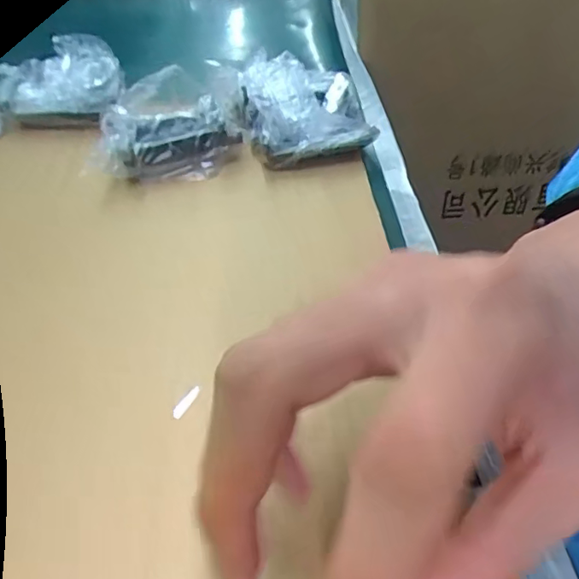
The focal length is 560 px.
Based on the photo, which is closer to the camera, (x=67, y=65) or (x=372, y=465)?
(x=372, y=465)

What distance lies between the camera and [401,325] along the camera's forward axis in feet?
0.44

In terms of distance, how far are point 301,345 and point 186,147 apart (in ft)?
0.77

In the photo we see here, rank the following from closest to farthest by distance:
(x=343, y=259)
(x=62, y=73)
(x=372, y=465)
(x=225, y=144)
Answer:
(x=372, y=465) < (x=343, y=259) < (x=225, y=144) < (x=62, y=73)

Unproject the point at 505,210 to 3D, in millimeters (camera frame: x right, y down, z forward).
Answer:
(200, -73, 522)

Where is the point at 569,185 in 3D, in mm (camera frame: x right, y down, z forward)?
(134, -50, 269)

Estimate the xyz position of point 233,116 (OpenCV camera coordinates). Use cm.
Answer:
(-3.8, -11.8, 38.3)

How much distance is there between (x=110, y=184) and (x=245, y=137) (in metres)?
0.09

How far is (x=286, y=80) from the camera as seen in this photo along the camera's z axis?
350 millimetres

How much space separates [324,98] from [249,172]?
71 millimetres

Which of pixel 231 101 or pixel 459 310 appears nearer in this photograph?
pixel 459 310

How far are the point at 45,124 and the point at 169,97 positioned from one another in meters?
0.08

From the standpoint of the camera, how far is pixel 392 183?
34.4 centimetres

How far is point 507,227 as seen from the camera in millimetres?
529

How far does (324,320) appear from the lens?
133 millimetres

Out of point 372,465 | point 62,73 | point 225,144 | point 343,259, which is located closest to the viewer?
point 372,465

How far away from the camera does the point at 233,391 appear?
123 mm

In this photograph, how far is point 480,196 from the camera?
1.675 ft

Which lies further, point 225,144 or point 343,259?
point 225,144

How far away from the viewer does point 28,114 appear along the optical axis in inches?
14.46

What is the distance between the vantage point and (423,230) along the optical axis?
0.31 m

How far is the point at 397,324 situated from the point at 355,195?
0.20 m
